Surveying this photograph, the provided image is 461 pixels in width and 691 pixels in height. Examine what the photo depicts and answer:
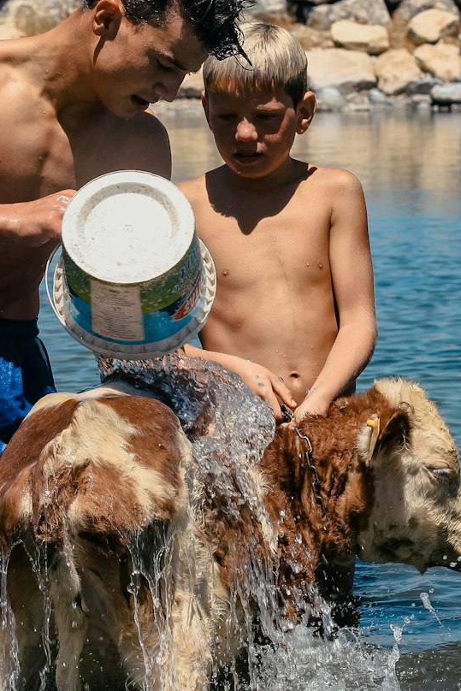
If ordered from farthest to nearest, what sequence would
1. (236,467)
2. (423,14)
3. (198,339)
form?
(423,14)
(198,339)
(236,467)

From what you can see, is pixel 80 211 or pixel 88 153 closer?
pixel 80 211

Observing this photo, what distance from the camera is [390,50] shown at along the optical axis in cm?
3950

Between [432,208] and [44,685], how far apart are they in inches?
595

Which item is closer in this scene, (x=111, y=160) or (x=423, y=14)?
(x=111, y=160)

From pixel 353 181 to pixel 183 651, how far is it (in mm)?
2153

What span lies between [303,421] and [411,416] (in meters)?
0.35

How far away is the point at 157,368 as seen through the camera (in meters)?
4.61

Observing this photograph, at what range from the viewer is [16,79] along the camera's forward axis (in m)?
4.83

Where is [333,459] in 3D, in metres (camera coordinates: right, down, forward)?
(0.33, 0.37, 4.91)

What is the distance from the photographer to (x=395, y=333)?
11.6 meters

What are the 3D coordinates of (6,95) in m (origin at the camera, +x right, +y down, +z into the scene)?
(-0.72, -0.81, 4.80)

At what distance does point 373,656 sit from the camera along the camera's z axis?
551 cm

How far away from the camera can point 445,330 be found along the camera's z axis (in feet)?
38.3

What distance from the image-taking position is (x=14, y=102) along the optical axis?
481 centimetres

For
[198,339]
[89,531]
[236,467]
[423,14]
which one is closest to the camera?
[89,531]

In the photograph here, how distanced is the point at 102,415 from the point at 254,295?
5.42ft

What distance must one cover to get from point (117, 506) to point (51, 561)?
0.83 feet

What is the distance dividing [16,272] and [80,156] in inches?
17.5

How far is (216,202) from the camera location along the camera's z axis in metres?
5.80

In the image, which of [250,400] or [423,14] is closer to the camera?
[250,400]

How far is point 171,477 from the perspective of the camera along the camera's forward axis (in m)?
4.10

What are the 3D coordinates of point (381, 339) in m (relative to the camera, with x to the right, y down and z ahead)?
(1.13, -0.05, 11.37)
